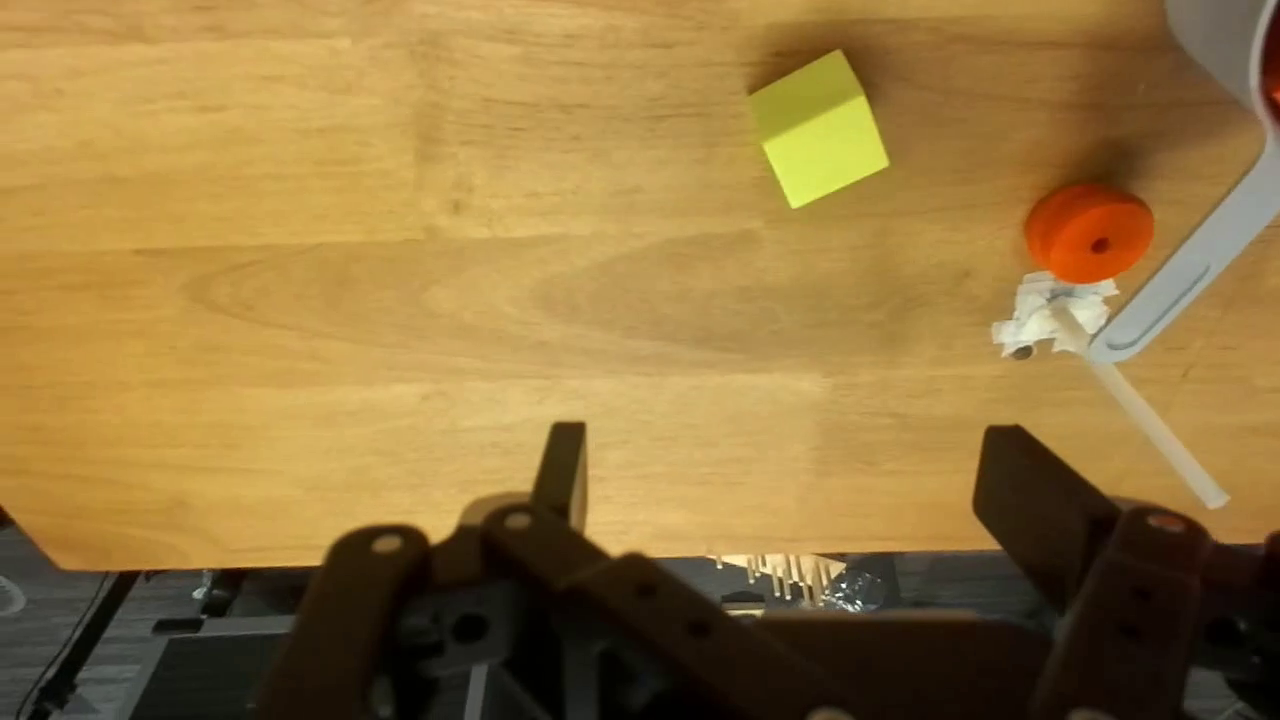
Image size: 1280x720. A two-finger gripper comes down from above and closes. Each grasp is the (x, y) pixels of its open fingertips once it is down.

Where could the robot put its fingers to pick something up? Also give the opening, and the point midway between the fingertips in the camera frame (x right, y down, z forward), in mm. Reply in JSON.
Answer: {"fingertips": [[1010, 273], [1158, 166]], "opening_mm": 60, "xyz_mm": [166, -54, 279]}

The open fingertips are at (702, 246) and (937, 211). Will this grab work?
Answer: No

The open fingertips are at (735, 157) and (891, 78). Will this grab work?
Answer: Yes

